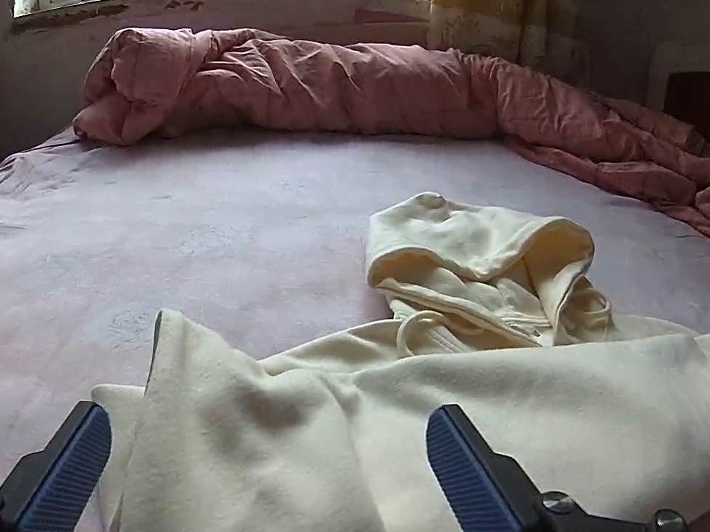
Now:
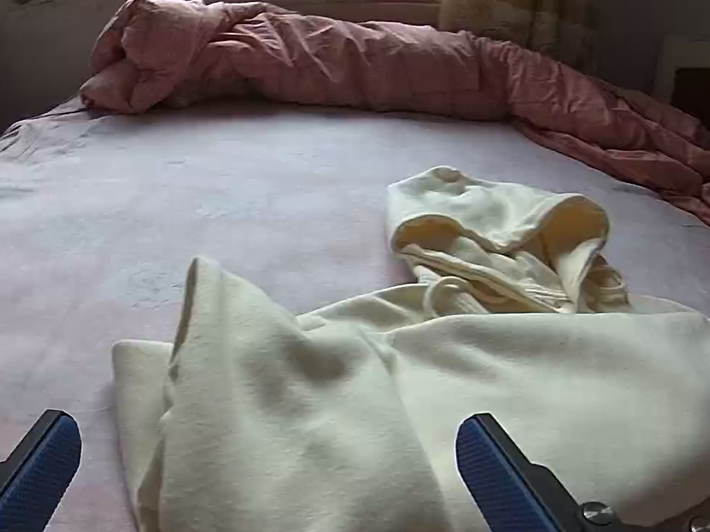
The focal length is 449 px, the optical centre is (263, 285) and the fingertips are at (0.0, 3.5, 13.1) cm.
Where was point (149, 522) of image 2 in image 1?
out of view
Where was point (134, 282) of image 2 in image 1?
[117, 324]
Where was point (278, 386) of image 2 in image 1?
[233, 435]
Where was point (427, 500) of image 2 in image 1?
out of view
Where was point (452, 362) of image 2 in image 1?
[413, 403]
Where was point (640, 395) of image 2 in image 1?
[610, 430]
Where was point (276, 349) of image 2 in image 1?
[232, 400]
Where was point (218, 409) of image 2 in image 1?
[171, 460]
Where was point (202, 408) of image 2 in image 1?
[156, 459]
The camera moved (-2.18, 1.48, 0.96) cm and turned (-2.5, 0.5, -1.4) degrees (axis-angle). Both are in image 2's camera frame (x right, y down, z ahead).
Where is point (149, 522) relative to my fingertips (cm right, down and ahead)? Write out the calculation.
Same point in image 1: out of view, so can't triangulate
Estimated depth: about 16.3 cm
Right of the camera: about -4.7 cm
Down from the camera: about 9.8 cm
From the fingertips = (right, down, depth) - fingertips = (-4.7, 9.8, 16.3) - (0.0, 3.5, 13.1) = (-4.7, 6.3, 3.2) cm
Would the fingertips close on that exact spot? no
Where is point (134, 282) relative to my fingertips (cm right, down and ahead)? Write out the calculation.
Same point in image 1: (117, 324)
Lens distortion: too large to triangulate
Estimated depth: about 33.8 cm
Right of the camera: about -10.0 cm
Down from the camera: about -0.2 cm
From the fingertips = (right, down, depth) - fingertips = (-10.0, -0.2, 33.8) - (0.0, 3.5, 13.1) = (-10.0, -3.7, 20.7) cm
Would the fingertips close on that exact spot? no
